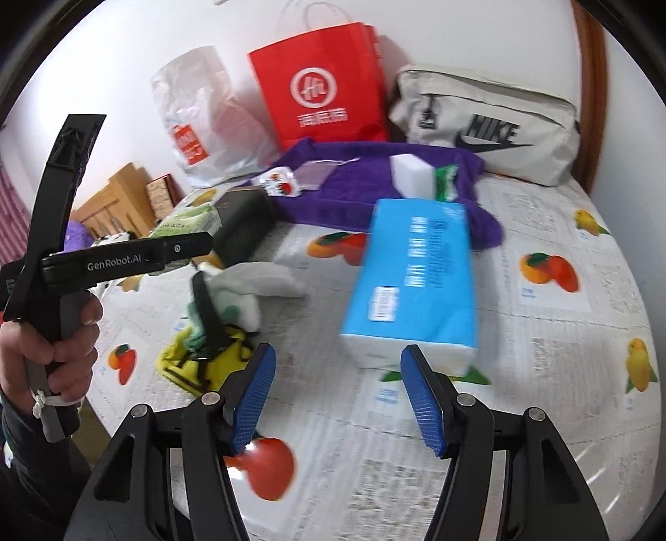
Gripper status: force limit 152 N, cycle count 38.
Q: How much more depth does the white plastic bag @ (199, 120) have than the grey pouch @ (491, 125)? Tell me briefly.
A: About 7.9 cm.
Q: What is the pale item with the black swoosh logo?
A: It is a Nike bag.
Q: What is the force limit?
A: 152 N
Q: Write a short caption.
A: A gripper reaches over a cluttered table covered with a fruit-print cloth while a hand holds another device at the left.
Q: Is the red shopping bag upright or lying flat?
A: The red shopping bag is standing upright.
